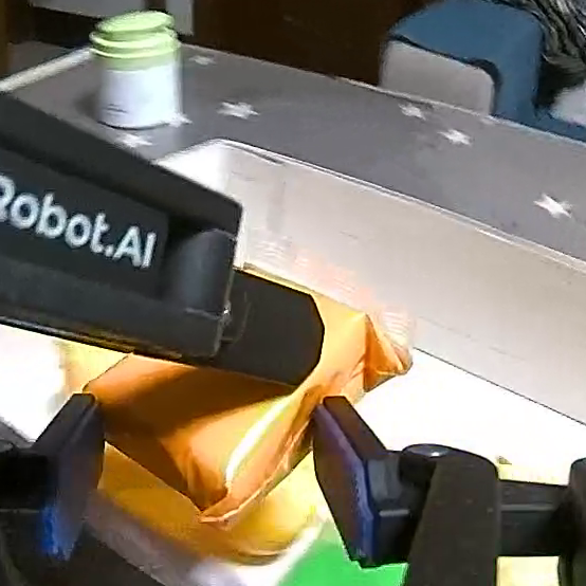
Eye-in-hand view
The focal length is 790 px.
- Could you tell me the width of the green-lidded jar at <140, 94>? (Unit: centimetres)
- 5.8cm
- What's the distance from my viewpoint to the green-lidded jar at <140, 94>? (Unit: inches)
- 22.0in
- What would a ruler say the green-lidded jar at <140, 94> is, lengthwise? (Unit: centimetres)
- 8.4cm
